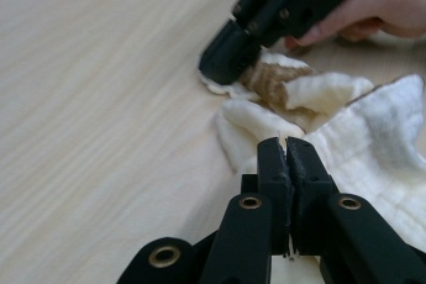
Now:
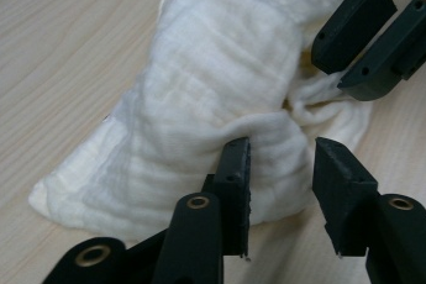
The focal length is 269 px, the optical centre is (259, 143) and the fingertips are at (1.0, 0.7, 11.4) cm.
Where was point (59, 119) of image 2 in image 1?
[65, 163]
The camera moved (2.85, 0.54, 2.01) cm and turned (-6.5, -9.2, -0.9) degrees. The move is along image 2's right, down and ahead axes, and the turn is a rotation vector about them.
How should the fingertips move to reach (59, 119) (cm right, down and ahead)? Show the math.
In image 1: (65, 163)
Lens distortion: small
Without the rotation = (65, 163) rotated by (6.5, 9.2, 0.9) degrees = (124, 129)
Disparity in x = 124 - 59 = 65 px
Pixels from centre = 124 - 259 = -135 px
Depth = (focal length · move right - pixels from centre · move ahead) / disparity = (269 · 2.85 - (-135) · 2.01) / 65 = (766.65 - (-271.35)) / 65 = 1038 / 65 = 16.0 cm
Right of the camera = (x - centre x) · depth / focal length = (59 - 259) · 16.0 / 269 = -11.9 cm
Down from the camera = (y - centre y) · depth / focal length = (119 - 143) · 16.0 / 269 = -1.4 cm
From the fingertips = (right, down, depth) - fingertips = (-11.9, -1.4, 16.0) - (1.0, 0.7, 11.4) = (-12.9, -2.1, 4.6) cm
If I closed now, would that point be between the fingertips? no
